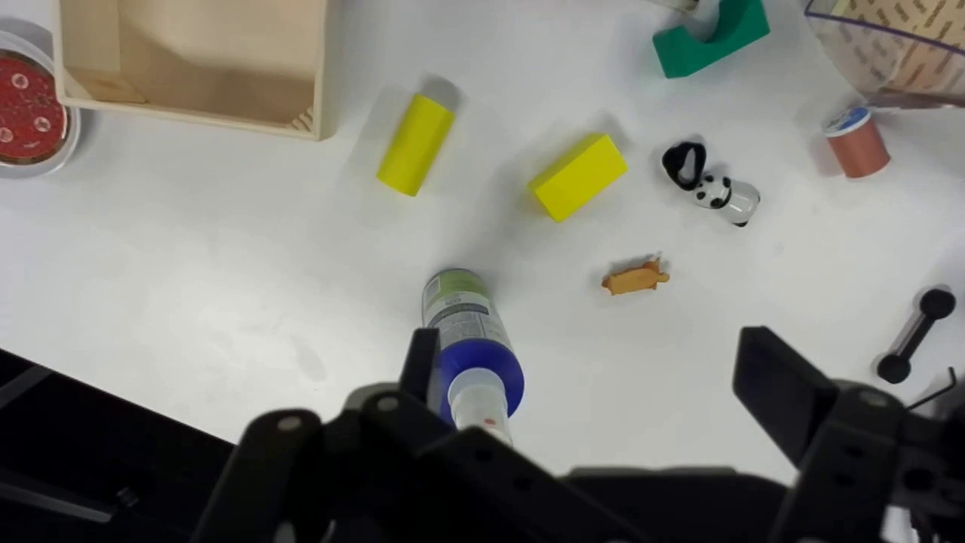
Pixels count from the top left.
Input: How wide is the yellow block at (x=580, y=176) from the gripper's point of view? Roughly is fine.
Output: About 3 cm.
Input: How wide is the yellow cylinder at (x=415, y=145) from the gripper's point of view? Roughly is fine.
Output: About 3 cm.
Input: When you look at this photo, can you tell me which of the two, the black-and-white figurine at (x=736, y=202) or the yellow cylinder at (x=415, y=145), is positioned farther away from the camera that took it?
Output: The black-and-white figurine.
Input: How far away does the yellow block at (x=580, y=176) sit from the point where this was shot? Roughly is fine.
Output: About 36 cm.
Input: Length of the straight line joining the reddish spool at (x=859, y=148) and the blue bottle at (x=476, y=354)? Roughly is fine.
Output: About 32 cm.
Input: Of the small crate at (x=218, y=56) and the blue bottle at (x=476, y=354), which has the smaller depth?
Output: The blue bottle.
